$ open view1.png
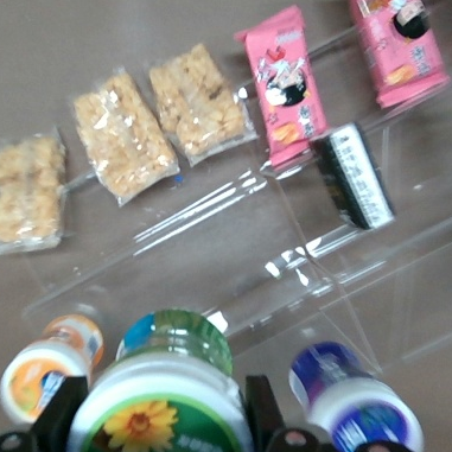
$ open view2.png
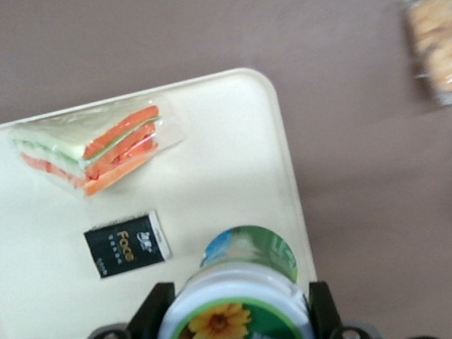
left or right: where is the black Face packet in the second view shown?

left

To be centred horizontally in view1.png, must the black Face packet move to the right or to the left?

left

